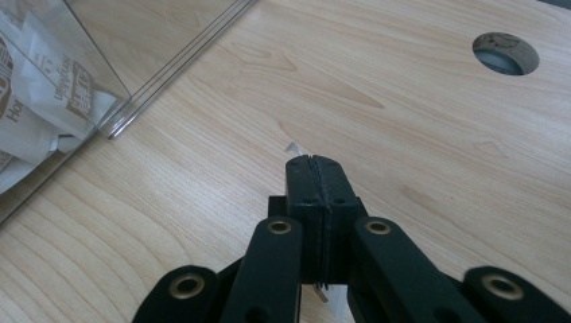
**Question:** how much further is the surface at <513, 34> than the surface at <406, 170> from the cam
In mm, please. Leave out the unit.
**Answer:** 57

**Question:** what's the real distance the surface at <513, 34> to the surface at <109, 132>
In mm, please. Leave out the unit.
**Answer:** 325

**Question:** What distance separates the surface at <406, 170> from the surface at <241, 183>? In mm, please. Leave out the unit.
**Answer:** 104

